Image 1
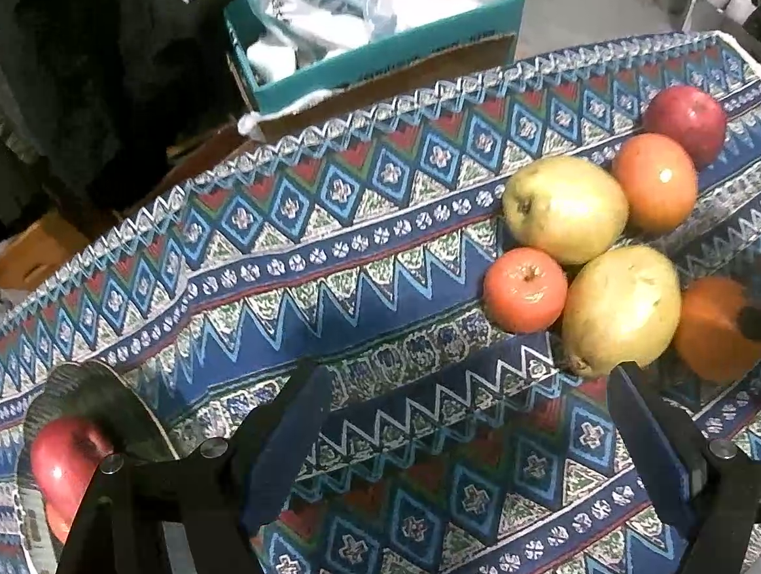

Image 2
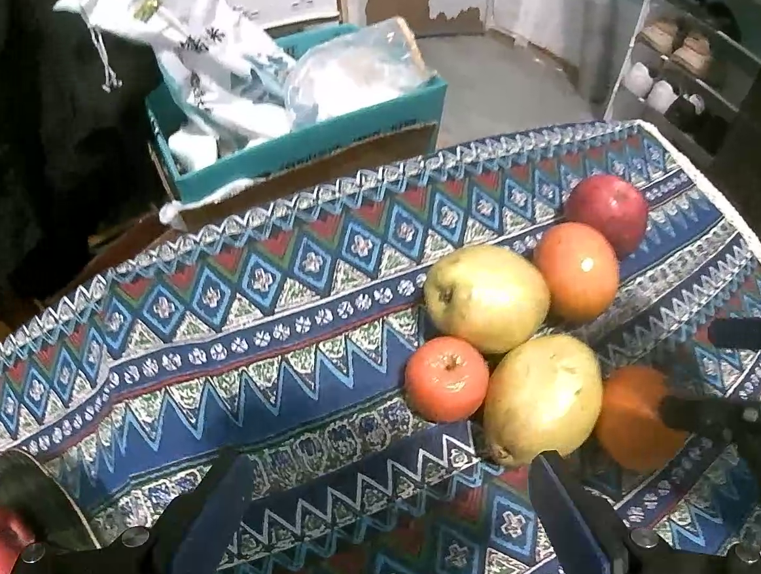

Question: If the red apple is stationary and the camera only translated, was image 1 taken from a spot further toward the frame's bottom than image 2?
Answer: Yes

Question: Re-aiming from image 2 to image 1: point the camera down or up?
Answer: Down

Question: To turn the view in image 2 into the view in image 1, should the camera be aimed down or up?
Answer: Down

